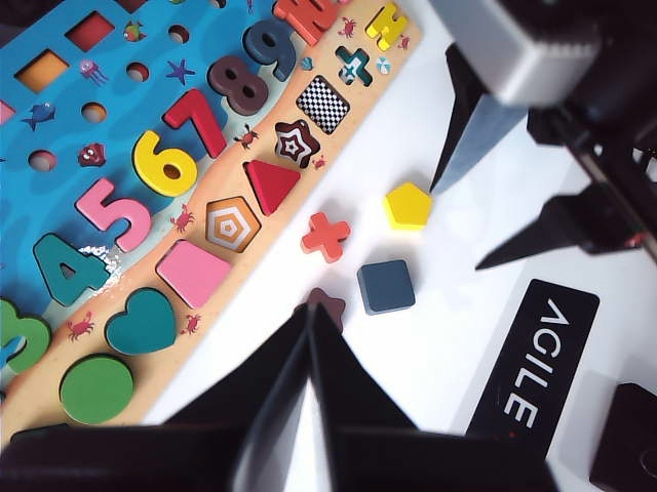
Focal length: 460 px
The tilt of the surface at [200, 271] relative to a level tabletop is 14°.
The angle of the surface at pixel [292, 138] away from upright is 73°.
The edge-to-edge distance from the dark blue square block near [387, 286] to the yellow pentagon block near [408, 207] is 2.7 centimeters.
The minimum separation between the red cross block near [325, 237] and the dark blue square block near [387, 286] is 1.8 centimeters.
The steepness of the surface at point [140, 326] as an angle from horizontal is 17°.
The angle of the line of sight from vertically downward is 23°.
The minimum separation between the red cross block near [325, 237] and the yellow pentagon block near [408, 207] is 3.3 centimeters.
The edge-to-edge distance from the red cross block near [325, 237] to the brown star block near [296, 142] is 3.7 centimeters.
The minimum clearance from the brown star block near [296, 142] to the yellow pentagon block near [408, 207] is 6.2 centimeters.
